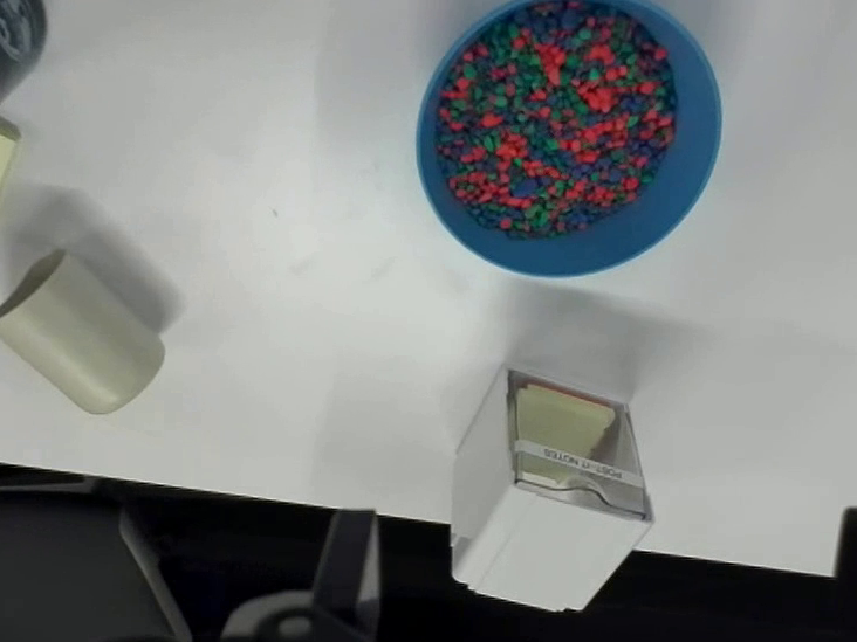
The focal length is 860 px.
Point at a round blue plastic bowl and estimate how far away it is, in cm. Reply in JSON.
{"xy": [562, 254], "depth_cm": 57.9}
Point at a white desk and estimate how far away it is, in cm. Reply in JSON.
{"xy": [281, 351], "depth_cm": 68.3}
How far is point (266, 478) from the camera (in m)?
0.78
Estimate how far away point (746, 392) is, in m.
0.70
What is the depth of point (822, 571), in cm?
86.3
